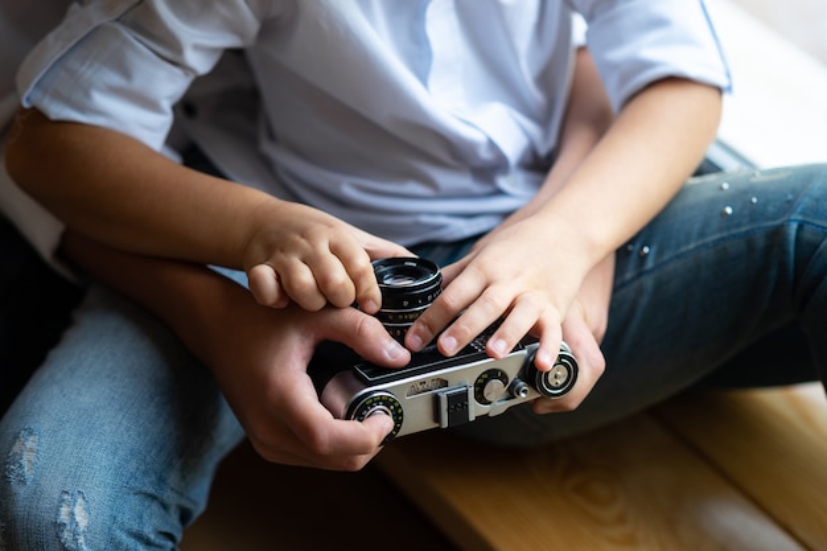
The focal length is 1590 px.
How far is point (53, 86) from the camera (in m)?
0.906
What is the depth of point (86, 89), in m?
0.902
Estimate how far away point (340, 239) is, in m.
0.832
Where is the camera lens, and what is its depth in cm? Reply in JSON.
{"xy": [406, 291], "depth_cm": 82.0}
